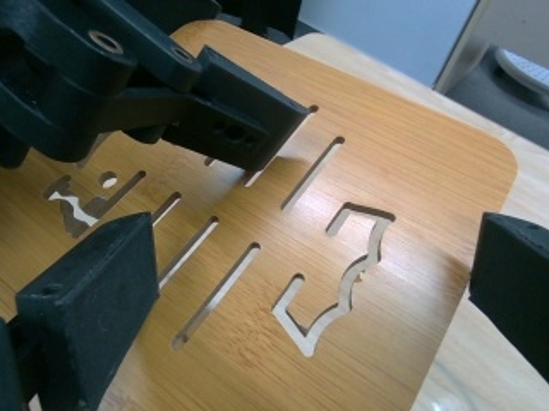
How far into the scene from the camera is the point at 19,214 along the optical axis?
10.6 cm

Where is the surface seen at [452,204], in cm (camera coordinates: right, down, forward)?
(4.7, 0.0, 9.8)

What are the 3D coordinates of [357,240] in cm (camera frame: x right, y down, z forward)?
(2.1, 0.9, 9.5)

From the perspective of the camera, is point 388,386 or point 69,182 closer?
point 388,386

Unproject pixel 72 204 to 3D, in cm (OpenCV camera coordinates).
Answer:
(-5.7, 0.0, 10.7)

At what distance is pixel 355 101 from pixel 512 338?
0.081 metres

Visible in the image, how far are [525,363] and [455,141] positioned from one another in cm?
24.0

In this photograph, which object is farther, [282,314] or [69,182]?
[69,182]

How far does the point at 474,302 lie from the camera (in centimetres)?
8.8

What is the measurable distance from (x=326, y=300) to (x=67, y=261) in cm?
5.6

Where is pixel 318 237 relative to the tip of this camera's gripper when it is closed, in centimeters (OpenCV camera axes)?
(0.0, 0.2, -1.5)

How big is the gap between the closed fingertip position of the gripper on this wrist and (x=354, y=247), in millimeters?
20

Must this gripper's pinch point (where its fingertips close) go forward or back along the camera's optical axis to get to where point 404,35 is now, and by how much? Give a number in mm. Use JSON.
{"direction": "forward", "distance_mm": 1360}

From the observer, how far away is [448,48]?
139.4 centimetres

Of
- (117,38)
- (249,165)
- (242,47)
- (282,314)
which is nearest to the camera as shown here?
(117,38)

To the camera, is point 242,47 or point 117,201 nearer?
point 117,201

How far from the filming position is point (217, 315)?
0.292 feet

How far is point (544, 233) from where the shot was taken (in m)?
0.075

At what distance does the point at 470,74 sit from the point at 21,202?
2.085 metres

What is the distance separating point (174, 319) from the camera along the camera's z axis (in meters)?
0.089

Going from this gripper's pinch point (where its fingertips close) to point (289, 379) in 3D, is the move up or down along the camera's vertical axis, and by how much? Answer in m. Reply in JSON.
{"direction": "down", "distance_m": 0.032}

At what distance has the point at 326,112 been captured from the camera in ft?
0.398

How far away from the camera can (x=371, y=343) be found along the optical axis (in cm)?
8.4

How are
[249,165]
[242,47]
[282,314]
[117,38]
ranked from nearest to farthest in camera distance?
[117,38] < [282,314] < [249,165] < [242,47]

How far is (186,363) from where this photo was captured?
0.084m
